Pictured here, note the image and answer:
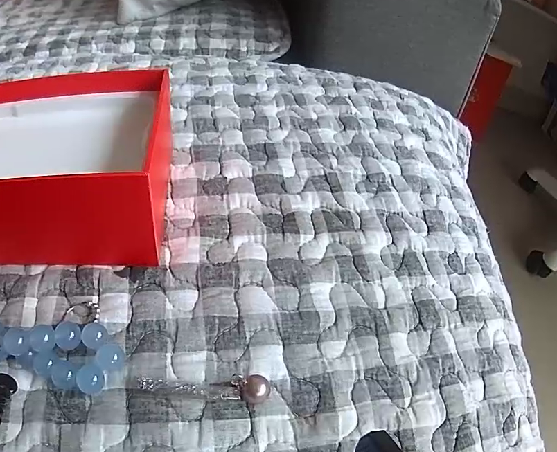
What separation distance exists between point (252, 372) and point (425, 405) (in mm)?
81

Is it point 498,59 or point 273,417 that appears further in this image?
point 498,59

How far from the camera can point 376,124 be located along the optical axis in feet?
1.030

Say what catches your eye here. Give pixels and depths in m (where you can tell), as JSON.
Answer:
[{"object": "pale blue bead bracelet", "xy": [32, 351]}, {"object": "pearl pendant", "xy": [254, 387], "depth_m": 0.158}, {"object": "grey armrest", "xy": [392, 12], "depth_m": 0.366}]

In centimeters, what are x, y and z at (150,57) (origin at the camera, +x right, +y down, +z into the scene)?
(-10.8, -16.2, 36.3)

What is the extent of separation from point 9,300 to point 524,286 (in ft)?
3.022

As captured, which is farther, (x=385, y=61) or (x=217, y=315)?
(x=385, y=61)

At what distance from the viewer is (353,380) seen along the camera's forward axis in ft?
0.572

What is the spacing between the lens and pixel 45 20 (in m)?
0.452

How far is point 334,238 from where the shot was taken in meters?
0.229

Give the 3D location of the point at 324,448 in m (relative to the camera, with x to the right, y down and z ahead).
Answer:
(0.021, 0.085, 0.150)

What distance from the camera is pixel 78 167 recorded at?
183 millimetres

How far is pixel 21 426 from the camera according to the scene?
5.20 inches

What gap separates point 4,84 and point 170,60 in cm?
17.3

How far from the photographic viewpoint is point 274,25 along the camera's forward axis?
45.8cm

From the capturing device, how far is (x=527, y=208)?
3.283 ft

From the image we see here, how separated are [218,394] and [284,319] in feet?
0.155

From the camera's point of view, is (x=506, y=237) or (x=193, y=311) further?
(x=506, y=237)
